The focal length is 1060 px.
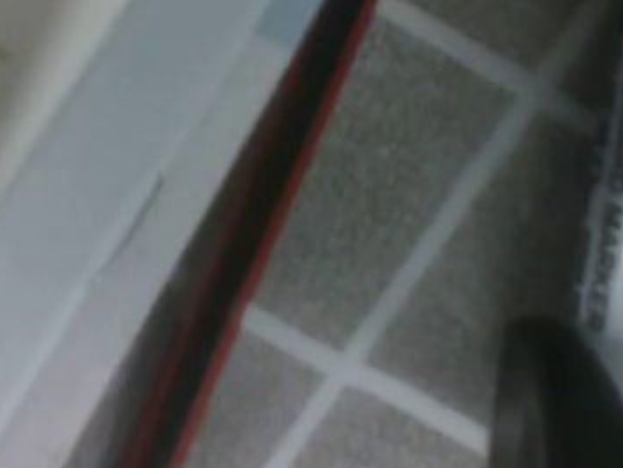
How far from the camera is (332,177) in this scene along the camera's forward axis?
119mm

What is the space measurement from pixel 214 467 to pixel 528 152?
0.174ft

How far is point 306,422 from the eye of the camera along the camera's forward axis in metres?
0.130

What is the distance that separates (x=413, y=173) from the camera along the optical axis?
4.72 inches

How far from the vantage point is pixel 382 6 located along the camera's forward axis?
0.372 ft

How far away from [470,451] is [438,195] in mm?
33

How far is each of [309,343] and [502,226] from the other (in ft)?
0.087

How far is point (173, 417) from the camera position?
0.421 ft

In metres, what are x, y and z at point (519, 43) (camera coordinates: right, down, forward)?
(0.022, -0.020, 0.115)

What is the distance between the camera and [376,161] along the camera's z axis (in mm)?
119

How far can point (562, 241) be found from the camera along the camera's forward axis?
0.123 m

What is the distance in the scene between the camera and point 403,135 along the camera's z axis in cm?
11.8

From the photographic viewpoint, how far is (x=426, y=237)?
4.81 inches

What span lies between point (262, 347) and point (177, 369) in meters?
0.011

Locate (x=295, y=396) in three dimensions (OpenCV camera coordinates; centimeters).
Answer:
(-0.2, 2.0, 13.0)

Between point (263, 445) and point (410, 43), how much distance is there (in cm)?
5.1

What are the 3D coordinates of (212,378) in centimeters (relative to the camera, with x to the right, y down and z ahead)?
(-1.2, 1.7, 12.7)
